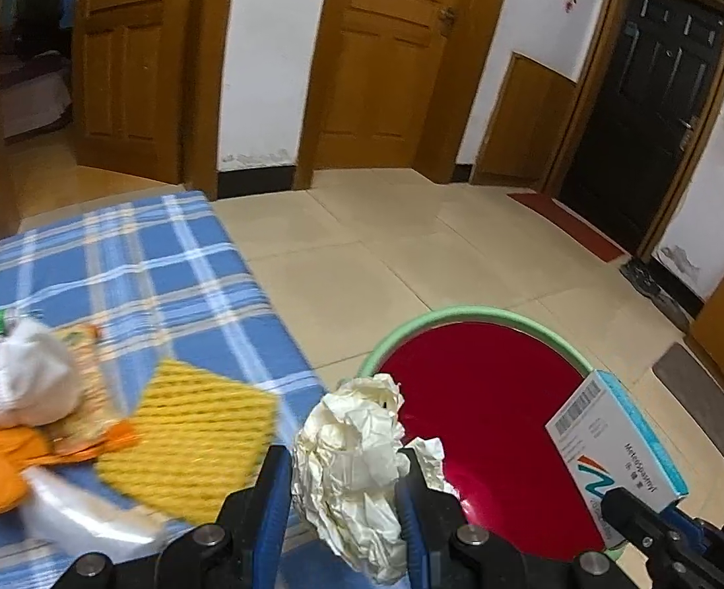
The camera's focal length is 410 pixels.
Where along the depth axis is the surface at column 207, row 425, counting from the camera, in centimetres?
18.4 centimetres

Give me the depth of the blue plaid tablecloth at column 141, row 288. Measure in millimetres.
273 millimetres

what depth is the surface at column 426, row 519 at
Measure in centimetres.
7.7 centimetres

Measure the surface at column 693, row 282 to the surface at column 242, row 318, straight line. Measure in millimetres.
2604 millimetres

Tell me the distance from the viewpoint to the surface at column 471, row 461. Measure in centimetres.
45.4 centimetres

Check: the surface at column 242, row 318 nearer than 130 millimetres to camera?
no

